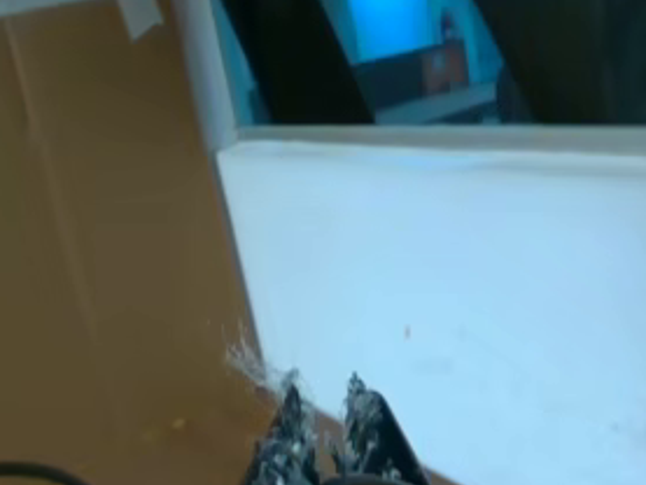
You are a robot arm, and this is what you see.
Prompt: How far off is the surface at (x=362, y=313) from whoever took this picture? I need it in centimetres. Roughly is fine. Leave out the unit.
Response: 86

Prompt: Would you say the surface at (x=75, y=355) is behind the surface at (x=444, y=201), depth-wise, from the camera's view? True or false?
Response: True

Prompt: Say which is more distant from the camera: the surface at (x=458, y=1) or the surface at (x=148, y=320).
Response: surface at (x=148, y=320)

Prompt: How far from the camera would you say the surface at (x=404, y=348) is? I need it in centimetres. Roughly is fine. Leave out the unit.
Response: 82

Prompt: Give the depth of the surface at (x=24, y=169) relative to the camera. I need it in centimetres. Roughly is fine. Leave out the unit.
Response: 90

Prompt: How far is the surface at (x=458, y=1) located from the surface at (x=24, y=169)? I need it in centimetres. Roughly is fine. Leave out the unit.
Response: 54

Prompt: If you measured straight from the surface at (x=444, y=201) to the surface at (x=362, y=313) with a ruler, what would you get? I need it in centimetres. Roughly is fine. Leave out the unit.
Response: 21

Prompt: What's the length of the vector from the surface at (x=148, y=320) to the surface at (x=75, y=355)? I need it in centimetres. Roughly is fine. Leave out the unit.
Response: 10

